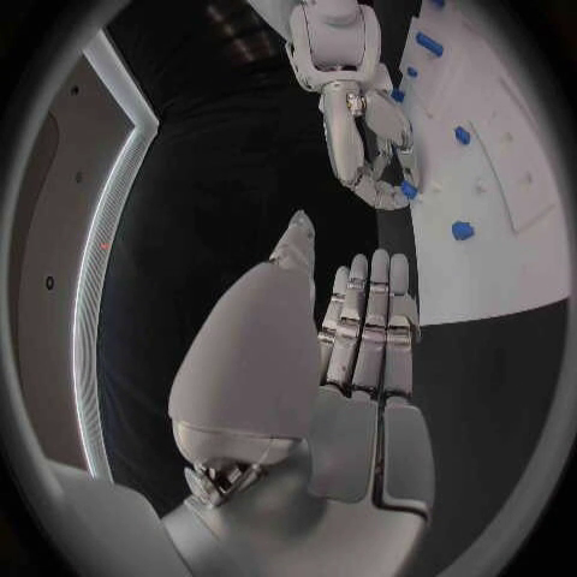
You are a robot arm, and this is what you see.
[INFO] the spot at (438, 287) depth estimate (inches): 6.4
